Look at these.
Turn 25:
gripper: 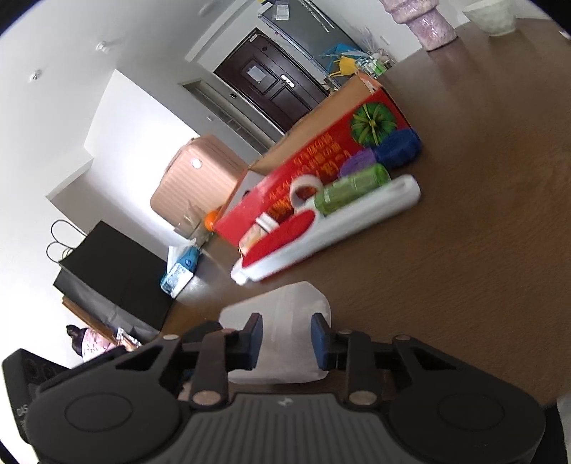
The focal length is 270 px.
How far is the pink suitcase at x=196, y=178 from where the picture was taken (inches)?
Around 28.4 inches
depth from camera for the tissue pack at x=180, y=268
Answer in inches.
Around 25.1 inches
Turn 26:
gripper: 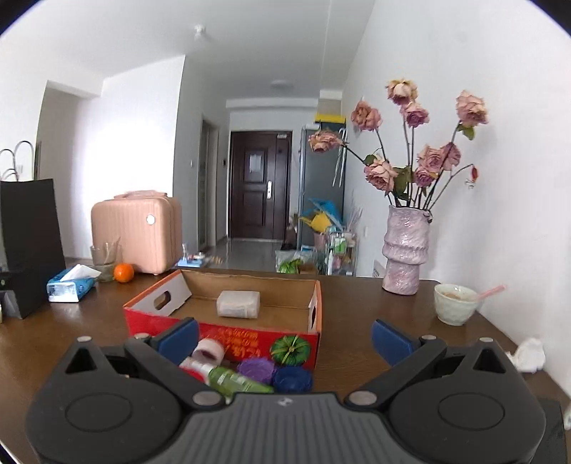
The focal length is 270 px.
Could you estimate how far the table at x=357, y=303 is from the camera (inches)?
Around 24.4 inches
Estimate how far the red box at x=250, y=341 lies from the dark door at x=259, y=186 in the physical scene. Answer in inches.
Around 184.2 inches
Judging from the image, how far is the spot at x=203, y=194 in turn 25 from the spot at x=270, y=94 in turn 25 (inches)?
Around 169.8 inches
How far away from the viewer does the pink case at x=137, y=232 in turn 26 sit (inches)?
Around 27.4 inches
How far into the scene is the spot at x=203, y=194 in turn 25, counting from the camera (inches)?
Around 29.8 inches
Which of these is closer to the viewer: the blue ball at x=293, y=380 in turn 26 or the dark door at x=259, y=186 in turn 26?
The blue ball
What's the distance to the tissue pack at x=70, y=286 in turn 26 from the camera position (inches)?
Around 19.3 inches
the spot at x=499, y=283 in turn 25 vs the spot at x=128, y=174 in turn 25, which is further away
The spot at x=128, y=174 in turn 25
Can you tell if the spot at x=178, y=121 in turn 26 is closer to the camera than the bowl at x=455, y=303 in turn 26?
No
